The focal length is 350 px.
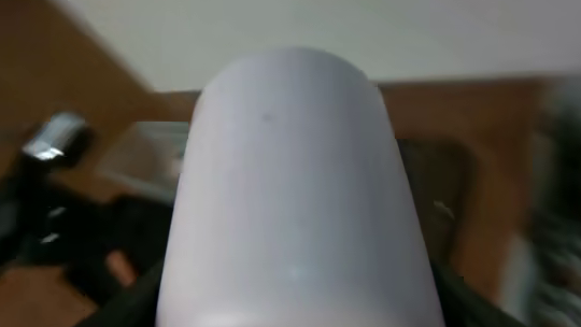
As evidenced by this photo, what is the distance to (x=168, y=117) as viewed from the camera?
0.913 metres

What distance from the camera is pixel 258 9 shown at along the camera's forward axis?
1.843 feet

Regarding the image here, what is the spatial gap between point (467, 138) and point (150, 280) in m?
0.444

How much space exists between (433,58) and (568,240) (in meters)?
0.286

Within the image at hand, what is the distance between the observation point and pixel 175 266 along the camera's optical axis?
7.2 centimetres

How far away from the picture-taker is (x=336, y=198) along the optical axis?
0.071 metres

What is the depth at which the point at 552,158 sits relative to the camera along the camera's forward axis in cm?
36.3

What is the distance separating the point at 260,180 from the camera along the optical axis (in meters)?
0.073

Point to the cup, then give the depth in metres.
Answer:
(297, 182), 0.072 metres

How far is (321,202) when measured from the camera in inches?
2.75

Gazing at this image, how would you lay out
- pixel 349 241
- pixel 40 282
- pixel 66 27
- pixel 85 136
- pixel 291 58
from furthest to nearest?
1. pixel 66 27
2. pixel 40 282
3. pixel 85 136
4. pixel 291 58
5. pixel 349 241

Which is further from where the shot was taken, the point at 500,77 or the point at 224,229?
the point at 500,77

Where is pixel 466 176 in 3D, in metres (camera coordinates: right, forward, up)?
(0.205, 0.406, -0.015)

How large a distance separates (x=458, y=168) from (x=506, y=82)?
0.147 meters

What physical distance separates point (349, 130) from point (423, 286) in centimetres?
3.8

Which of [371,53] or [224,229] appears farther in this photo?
[371,53]

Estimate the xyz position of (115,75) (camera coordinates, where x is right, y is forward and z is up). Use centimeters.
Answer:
(-48.2, 95.2, 24.2)

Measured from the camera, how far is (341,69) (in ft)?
0.329
